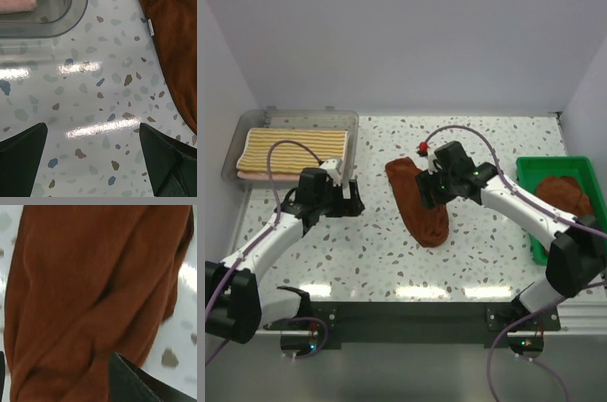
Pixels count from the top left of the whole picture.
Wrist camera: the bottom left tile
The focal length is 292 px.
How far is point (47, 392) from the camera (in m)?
0.244
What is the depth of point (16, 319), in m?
0.268
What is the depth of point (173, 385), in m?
0.272
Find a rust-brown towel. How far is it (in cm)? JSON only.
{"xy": [104, 254], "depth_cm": 21.9}
